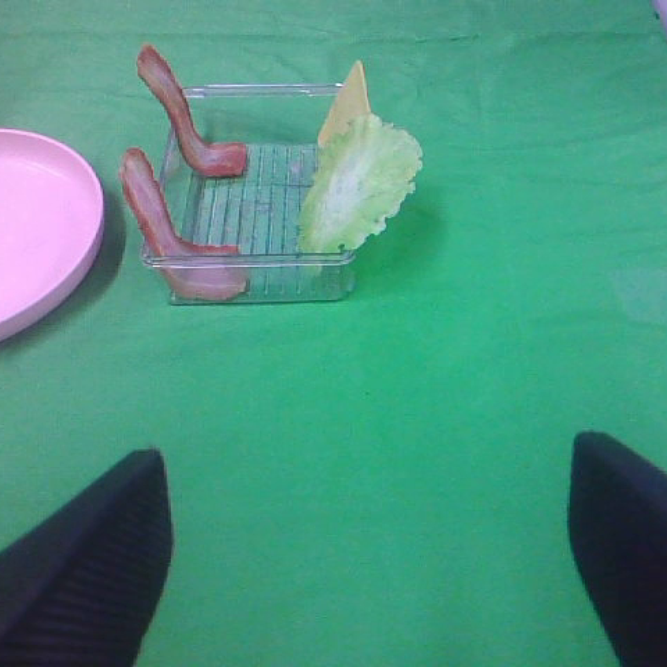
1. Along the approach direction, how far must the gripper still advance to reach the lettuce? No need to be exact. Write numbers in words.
three hundred fifty-two millimetres
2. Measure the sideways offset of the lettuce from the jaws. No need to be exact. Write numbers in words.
right by thirteen millimetres
